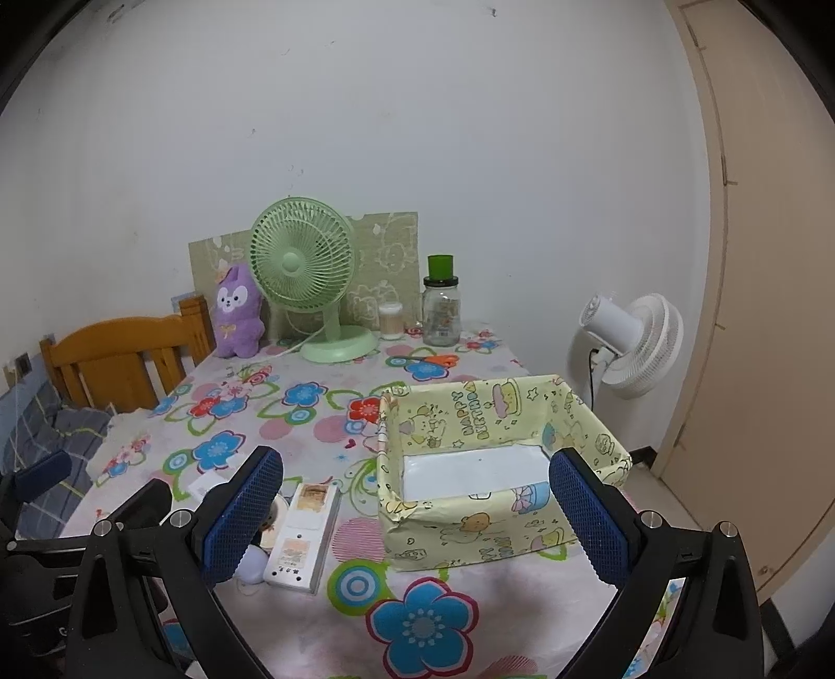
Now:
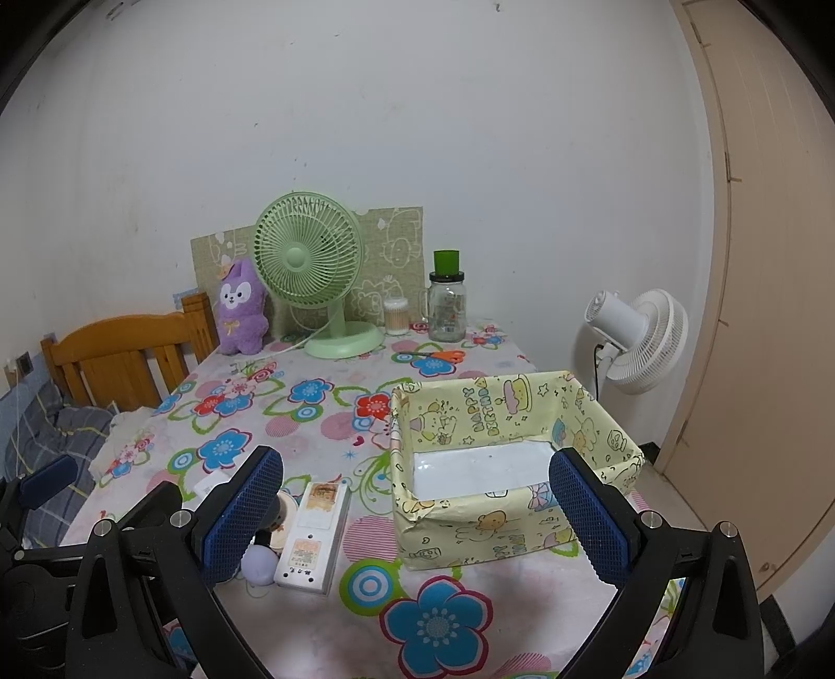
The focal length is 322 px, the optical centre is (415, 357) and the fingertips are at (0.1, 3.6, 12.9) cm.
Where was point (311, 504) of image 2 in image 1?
[301, 505]
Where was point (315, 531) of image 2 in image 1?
[304, 531]
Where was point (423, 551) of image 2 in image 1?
[408, 552]
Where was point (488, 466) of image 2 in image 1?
[476, 469]
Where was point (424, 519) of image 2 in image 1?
[407, 520]
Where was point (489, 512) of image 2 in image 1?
[472, 513]
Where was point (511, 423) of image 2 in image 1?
[500, 427]
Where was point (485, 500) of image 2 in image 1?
[468, 502]
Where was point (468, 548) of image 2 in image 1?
[454, 549]
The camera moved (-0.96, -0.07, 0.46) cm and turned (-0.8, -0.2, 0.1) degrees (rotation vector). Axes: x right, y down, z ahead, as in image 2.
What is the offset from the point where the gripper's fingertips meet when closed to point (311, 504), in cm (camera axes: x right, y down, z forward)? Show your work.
Match in image 1: (301, 505)
Lens distortion: too large to triangulate
Depth by eye ≈ 27.7 cm
Right of the camera ≈ -10.0 cm
Down from the camera ≈ 14.1 cm
From the fingertips = (right, down, depth) − fingertips = (-10.0, 14.1, 27.7) − (0.1, 3.6, 12.9) = (-10.1, 10.5, 14.8) cm
If I closed now, would that point be between the fingertips? no
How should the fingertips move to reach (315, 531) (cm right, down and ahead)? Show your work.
Match in image 1: (304, 531)
Lens distortion: too large to triangulate
Depth by eye ≈ 24.8 cm
Right of the camera ≈ -8.9 cm
Down from the camera ≈ 15.5 cm
From the fingertips = (right, down, depth) − fingertips = (-8.9, 15.5, 24.8) − (0.1, 3.6, 12.9) = (-9.0, 11.9, 11.9) cm
If I closed now, would that point be between the fingertips? no
